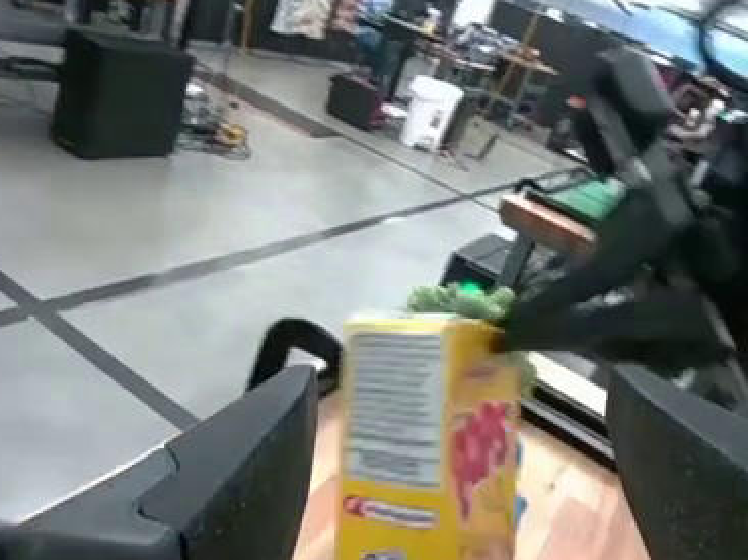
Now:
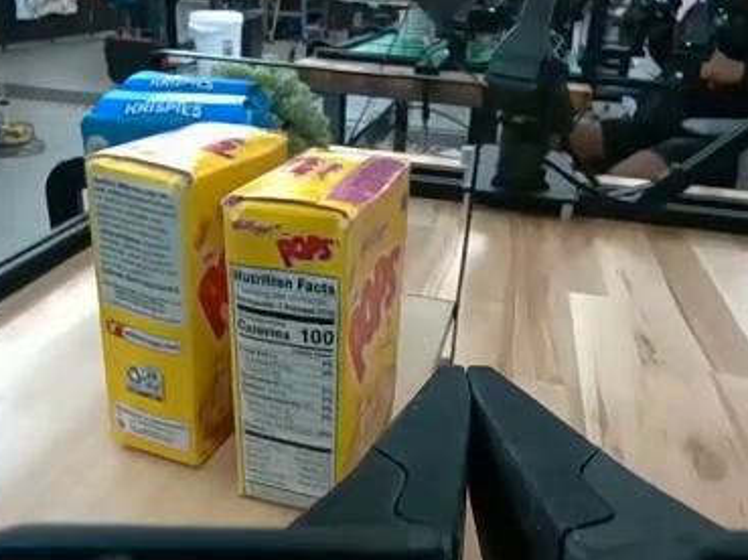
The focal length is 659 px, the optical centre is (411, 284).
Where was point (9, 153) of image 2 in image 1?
[219, 150]
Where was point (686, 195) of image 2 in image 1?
out of view
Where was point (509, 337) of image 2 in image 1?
out of view
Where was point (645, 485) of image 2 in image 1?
on the gripper
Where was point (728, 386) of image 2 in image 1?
out of view
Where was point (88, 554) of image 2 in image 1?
on the gripper
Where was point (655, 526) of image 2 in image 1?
on the gripper
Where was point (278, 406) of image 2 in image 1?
out of view
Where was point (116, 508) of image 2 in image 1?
out of view
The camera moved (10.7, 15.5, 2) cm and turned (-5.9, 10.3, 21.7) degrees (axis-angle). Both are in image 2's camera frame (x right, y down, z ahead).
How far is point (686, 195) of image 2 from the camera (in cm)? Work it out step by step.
Match in image 1: out of view, so can't triangulate
Depth by eye ≈ 76.5 cm
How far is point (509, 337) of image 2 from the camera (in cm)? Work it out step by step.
Match in image 1: out of view, so can't triangulate
Depth by eye ≈ 47.8 cm
